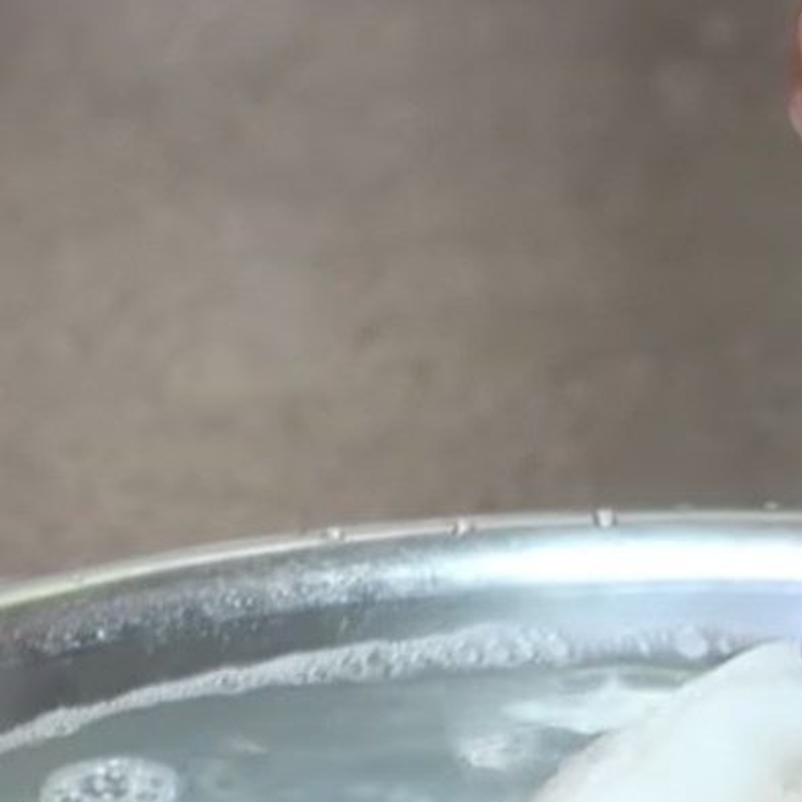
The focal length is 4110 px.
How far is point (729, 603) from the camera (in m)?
0.979
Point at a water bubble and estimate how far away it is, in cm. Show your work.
Pixel: (107, 790)
Endpoints: (35, 800), (180, 780)
Size in the image = sqrt((180 - 35)^2 + (800 - 780)^2) = 146 px
Actual size: about 3.2 cm
Distance = focal length * actual size / size in the image = 4110 * 3.2 / 146 = 90.1 cm
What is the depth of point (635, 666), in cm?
96.0
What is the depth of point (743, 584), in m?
0.979
